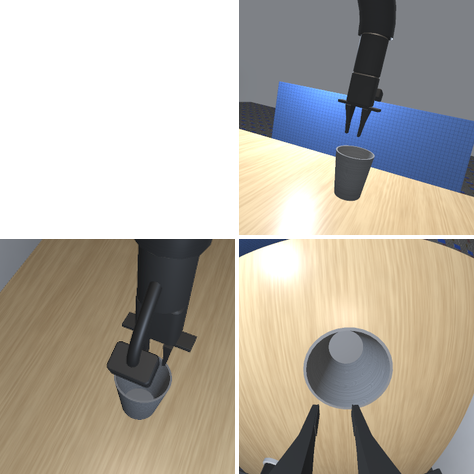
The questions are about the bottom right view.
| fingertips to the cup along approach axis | 122 mm |
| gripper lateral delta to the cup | right 20 mm |
